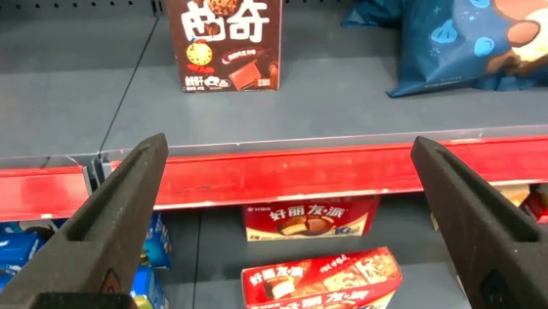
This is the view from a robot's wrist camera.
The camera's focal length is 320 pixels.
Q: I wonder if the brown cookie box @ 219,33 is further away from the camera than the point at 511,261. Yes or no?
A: Yes
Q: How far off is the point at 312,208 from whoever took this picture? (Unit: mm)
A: Around 630 mm.
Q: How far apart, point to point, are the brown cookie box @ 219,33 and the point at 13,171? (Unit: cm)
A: Roughly 18.4 cm in a straight line.
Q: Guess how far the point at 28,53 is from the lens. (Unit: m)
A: The depth is 0.359 m.
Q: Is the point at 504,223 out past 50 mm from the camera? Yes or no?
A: Yes
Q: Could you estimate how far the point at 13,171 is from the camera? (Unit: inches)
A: The depth is 8.9 in.
